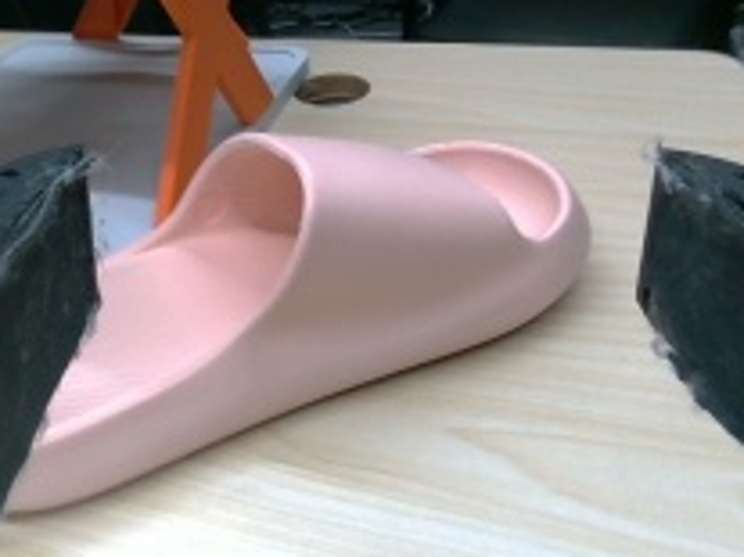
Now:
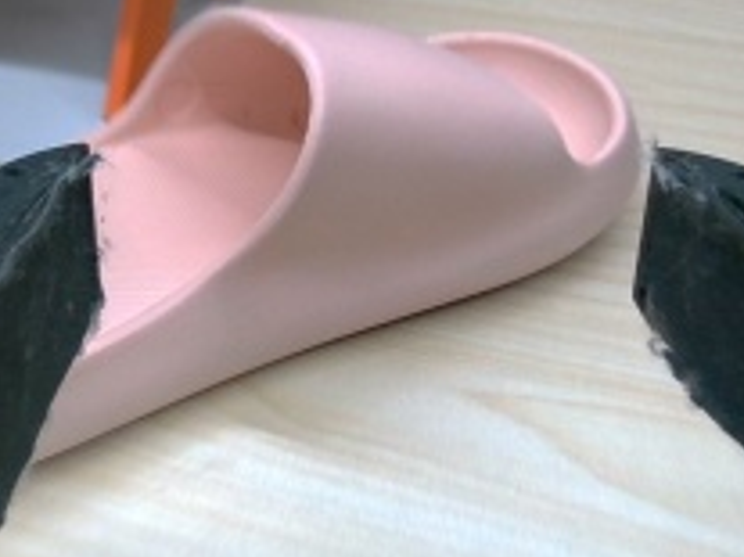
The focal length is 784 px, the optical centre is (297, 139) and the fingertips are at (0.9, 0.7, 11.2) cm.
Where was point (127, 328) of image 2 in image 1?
[171, 380]
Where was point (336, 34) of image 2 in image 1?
[328, 149]
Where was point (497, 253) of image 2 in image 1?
[469, 316]
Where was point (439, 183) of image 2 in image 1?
[411, 259]
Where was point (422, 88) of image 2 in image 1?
[395, 187]
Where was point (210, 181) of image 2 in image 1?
[236, 271]
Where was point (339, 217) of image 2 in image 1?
[332, 289]
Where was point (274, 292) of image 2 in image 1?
[286, 351]
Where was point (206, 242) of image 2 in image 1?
[231, 315]
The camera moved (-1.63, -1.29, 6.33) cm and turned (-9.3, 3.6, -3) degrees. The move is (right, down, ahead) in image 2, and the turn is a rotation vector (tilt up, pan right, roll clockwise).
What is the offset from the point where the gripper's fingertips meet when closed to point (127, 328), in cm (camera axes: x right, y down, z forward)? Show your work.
In image 1: (171, 380)
Lens distortion: small
Without the rotation = (171, 380) rotated by (9.3, -3.6, 3) degrees = (116, 240)
Shift in y = 240 − 328 = -88 px
Pixels from centre = 240 − 139 = 101 px
Depth = (focal length × move down − pixels from centre × move ahead) ÷ shift = (784 × (-1.29) − 101 × 6.33) ÷ (-88) = (-1011.36 − 639.33) ÷ (-88) = -1650.69 ÷ (-88) = 18.8 cm
Right of the camera = (x − centre x) × depth ÷ focal length = (127 − 297) × 18.8 ÷ 784 = -4.1 cm
Down from the camera = (y − centre y) × depth ÷ focal length = (328 − 139) × 18.8 ÷ 784 = 4.5 cm
Offset = (right, down, depth) − fingertips = (-4.1, 4.5, 18.8) − (0.9, 0.7, 11.2) = (-5.0, 3.8, 7.6) cm
If I closed now, would that point be between the fingertips? no
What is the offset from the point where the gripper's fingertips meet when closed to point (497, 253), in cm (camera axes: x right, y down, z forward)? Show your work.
In image 1: (469, 316)
Lens distortion: small
Without the rotation = (469, 316) rotated by (9.3, -3.6, 3) degrees = (409, 192)
Shift in x = 409 − 497 = -88 px
Pixels from centre = 409 − 297 = 112 px
Depth = (focal length × move right − pixels from centre × move ahead) ÷ shift = (784 × (-1.63) − 112 × 6.33) ÷ (-88) = (-1277.92 − 708.96) ÷ (-88) = -1986.88 ÷ (-88) = 22.6 cm
Right of the camera = (x − centre x) × depth ÷ focal length = (497 − 297) × 22.6 ÷ 784 = 5.8 cm
Down from the camera = (y − centre y) × depth ÷ focal length = (253 − 139) × 22.6 ÷ 784 = 3.3 cm
Offset = (right, down, depth) − fingertips = (5.8, 3.3, 22.6) − (0.9, 0.7, 11.2) = (4.9, 2.6, 11.4) cm
If I closed now, would that point be between the fingertips? no
